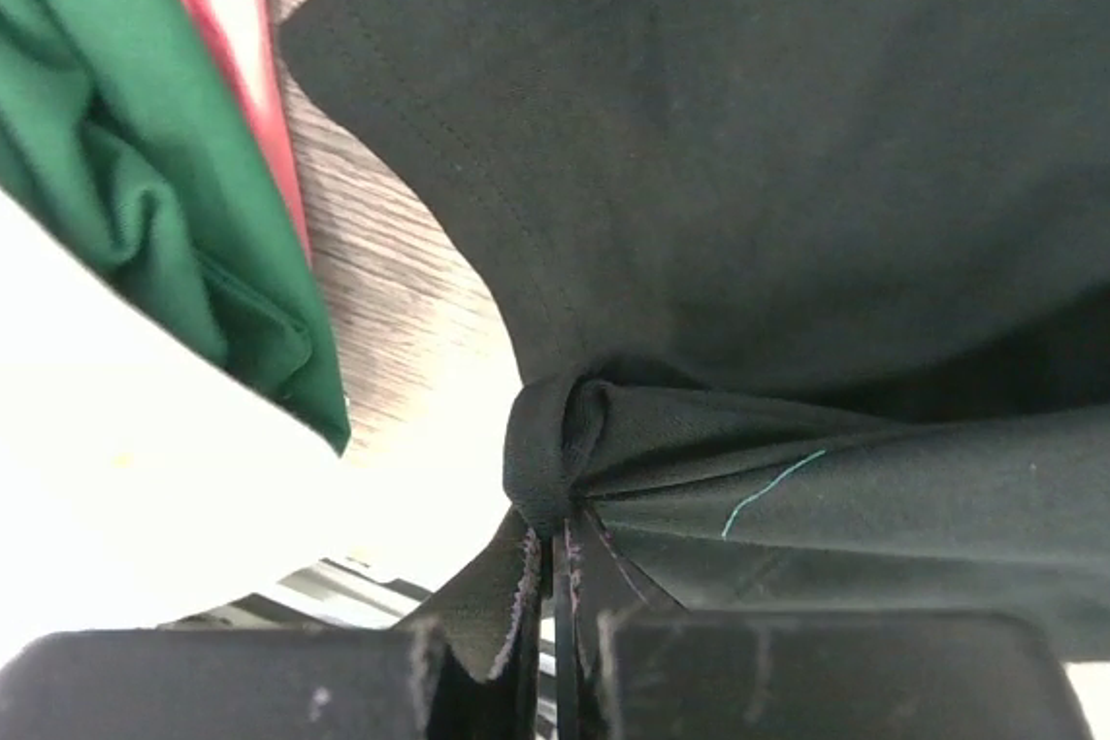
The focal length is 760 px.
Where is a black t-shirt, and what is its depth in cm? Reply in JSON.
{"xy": [833, 202], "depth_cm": 16.7}
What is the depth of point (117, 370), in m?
0.16
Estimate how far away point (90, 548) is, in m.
0.17
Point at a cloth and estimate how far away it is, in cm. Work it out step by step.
Pixel: (88, 96)
Edges: (63, 241), (251, 139)
Span in pixels = sqrt((251 - 63)^2 + (241 - 139)^2) = 214 px
True span ≈ 4.6 cm
Distance = focal length * true span / span in pixels = 760 * 4.6 / 214 = 16.3 cm
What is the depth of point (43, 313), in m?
0.15
